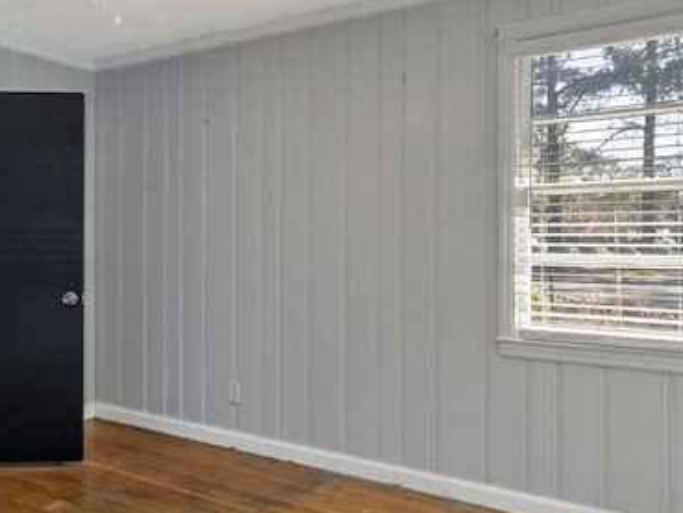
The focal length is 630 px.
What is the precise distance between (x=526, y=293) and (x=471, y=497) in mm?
1005

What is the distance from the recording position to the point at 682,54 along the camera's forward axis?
2636 mm

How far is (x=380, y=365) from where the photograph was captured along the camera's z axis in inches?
130

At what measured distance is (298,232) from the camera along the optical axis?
3527 millimetres

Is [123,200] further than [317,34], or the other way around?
[123,200]

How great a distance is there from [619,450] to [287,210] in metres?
1.99

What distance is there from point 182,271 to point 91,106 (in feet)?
4.65

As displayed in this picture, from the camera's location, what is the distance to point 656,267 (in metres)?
2.69

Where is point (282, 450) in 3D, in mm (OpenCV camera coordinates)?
(-342, 1101, 3594)

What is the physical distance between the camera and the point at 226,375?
3.79 meters

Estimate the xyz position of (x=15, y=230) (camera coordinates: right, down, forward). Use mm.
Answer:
(-1861, -148, 3499)

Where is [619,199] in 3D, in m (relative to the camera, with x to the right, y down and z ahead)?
(1.17, -0.25, 2.76)

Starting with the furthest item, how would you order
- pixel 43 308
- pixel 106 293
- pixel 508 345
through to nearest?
1. pixel 106 293
2. pixel 43 308
3. pixel 508 345

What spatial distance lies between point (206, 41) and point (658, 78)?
244 cm

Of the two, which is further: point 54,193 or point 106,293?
point 106,293

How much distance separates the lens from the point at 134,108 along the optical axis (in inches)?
162

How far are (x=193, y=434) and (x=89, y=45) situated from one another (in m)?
2.54

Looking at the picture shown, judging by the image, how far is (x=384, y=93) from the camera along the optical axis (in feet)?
10.7

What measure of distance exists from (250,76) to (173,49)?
631mm

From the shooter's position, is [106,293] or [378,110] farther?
[106,293]

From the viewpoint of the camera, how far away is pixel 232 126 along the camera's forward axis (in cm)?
372

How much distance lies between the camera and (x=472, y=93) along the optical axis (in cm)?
302

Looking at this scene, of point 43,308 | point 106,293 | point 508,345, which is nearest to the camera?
point 508,345
